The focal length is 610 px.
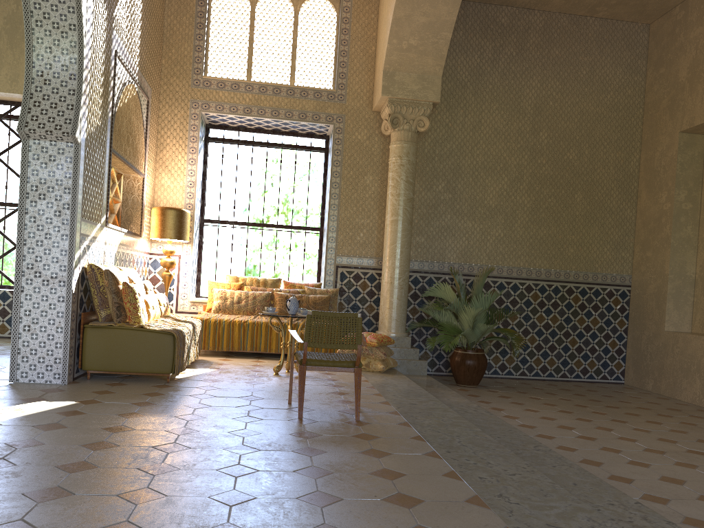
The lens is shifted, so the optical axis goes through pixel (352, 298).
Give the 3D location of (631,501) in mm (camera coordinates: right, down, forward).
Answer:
(2390, 1741, 5207)

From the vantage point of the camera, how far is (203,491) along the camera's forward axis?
4.27 m

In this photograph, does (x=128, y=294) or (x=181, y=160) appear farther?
(x=181, y=160)

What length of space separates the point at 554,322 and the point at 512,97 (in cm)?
516

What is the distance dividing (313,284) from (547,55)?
292 inches

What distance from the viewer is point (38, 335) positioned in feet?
25.5

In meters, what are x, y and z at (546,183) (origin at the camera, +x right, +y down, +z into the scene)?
(4.41, -2.59, 13.83)

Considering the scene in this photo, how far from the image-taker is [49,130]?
7.57 meters

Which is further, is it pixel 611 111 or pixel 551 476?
pixel 611 111

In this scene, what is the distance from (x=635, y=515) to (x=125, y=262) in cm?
883

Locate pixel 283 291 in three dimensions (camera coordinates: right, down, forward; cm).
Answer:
(-142, -14, 1267)

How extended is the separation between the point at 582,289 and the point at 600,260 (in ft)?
2.60

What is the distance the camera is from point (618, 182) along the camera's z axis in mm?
14046

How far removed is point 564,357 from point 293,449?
10.1 meters

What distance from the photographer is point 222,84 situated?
1285cm

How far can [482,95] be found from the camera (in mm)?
13583

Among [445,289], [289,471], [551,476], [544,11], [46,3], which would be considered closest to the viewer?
[289,471]

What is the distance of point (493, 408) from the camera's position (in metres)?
10.1

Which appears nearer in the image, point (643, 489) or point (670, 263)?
point (643, 489)

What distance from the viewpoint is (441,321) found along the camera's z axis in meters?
12.5

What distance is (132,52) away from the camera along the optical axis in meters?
10.2

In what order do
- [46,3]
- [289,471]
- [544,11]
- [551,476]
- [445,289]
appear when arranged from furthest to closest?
[544,11], [445,289], [46,3], [551,476], [289,471]

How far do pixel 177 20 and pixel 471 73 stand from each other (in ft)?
21.0
